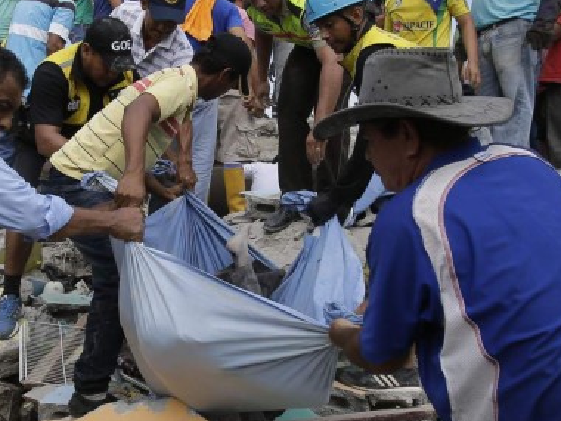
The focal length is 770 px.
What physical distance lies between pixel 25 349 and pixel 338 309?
1.76 m

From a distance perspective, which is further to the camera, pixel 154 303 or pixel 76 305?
pixel 76 305

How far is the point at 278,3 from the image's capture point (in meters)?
4.10

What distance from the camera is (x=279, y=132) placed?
15.4ft

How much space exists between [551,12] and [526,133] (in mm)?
768

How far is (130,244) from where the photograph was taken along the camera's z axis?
2511 millimetres

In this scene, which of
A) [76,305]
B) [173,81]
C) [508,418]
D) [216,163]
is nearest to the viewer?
[508,418]

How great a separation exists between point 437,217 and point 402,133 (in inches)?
10.6

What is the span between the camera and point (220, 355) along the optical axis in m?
2.35

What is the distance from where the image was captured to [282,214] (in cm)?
444

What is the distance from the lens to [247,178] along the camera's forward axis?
19.7 feet

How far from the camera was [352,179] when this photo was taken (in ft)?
12.7

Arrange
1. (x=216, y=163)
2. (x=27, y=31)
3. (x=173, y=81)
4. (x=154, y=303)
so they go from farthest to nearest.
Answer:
(x=216, y=163) → (x=27, y=31) → (x=173, y=81) → (x=154, y=303)

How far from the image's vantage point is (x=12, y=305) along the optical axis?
3.74 meters

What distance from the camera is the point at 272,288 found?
309 centimetres

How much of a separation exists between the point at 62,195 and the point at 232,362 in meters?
1.18

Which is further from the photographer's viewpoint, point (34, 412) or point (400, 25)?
point (400, 25)

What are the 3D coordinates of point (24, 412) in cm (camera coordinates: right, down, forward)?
(-117, 93, 347)

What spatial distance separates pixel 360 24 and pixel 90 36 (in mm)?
1207

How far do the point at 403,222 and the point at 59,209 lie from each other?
1262 millimetres

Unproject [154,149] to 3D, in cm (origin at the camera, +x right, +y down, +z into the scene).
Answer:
(-52, -25, 317)

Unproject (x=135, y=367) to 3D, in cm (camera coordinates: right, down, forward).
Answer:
(-64, 69, 334)

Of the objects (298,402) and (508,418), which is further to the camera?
(298,402)
